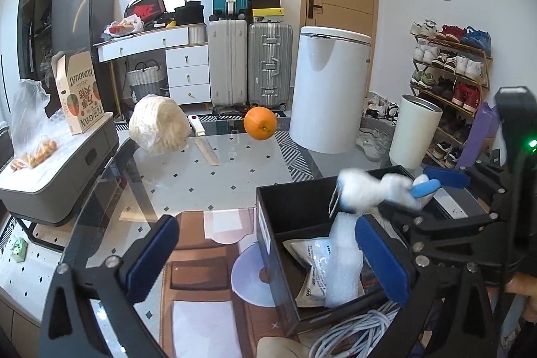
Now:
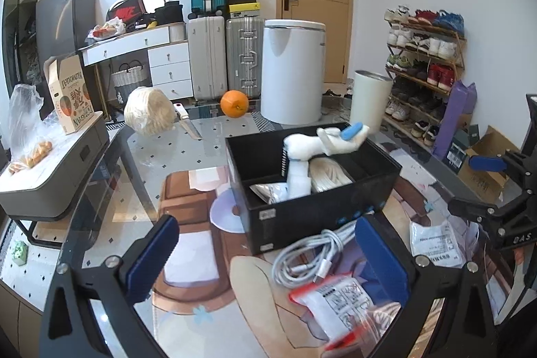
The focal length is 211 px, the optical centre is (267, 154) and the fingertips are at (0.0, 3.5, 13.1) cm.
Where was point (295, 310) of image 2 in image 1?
out of view
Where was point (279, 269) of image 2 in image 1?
out of view
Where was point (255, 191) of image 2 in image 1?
[290, 250]
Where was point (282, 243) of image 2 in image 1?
[322, 324]
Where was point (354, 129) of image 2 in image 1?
[430, 187]
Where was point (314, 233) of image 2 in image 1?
[360, 312]
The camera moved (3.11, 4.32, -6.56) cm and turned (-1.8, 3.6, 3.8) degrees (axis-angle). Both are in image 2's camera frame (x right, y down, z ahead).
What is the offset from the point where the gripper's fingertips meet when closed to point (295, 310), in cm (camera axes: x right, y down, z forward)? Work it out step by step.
Same point in image 1: out of view, so can't triangulate
Depth ≈ 14.8 cm
Right of the camera ≈ 2.5 cm
Down from the camera ≈ 13.7 cm
Offset = (right, down, depth) − fingertips = (2.5, 13.7, 14.8) − (0.0, 3.5, 13.1) = (2.5, 10.2, 1.7) cm
Would the fingertips close on that exact spot? no
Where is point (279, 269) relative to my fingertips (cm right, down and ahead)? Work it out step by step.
Same point in image 1: out of view, so can't triangulate
Depth ≈ 16.2 cm
Right of the camera ≈ 1.0 cm
Down from the camera ≈ 9.9 cm
Offset = (right, down, depth) − fingertips = (1.0, 9.9, 16.2) − (0.0, 3.5, 13.1) = (1.0, 6.4, 3.1) cm
Would the fingertips close on that exact spot? no
